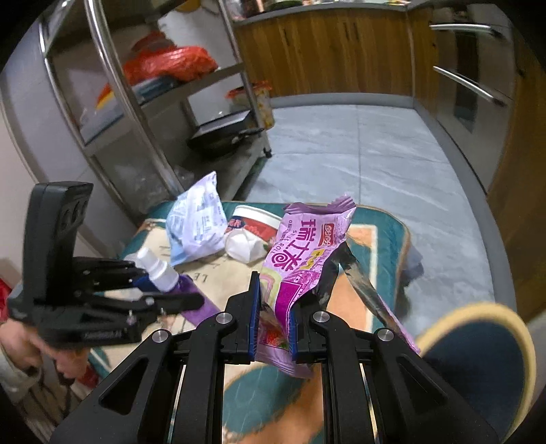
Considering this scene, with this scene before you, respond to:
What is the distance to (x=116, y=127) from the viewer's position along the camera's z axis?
325 mm

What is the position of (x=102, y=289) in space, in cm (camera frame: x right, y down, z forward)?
(-16.2, 6.0, 14.2)

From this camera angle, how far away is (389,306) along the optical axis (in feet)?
0.682

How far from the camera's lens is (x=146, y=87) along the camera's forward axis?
1.077 feet

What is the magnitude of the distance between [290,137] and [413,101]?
3.256 ft

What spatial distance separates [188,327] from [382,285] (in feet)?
0.853

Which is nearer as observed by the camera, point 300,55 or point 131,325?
point 131,325

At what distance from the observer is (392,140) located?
0.862 m

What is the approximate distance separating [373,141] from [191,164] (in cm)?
86.9

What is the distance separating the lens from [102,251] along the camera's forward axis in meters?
0.557

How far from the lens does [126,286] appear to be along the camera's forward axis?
159 mm

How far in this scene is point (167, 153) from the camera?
80.7cm

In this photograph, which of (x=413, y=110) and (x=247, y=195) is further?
(x=413, y=110)

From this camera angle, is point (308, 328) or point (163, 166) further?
point (163, 166)

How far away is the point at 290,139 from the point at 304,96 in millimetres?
600

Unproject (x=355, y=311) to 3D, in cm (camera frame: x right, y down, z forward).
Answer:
(9.3, 9.8, 21.3)

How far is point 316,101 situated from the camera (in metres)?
1.344

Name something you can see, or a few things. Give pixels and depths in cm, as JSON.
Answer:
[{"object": "steel shelf rack", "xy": [136, 102], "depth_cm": 29.2}, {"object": "pink snack wrapper", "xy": [303, 249], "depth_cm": 11.4}]
